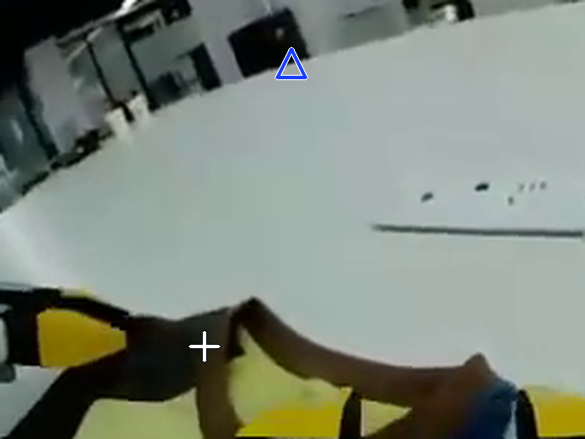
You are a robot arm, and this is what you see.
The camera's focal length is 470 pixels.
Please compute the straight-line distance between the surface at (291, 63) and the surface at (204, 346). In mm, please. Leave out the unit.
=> 2515
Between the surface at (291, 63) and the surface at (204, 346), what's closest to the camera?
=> surface at (204, 346)
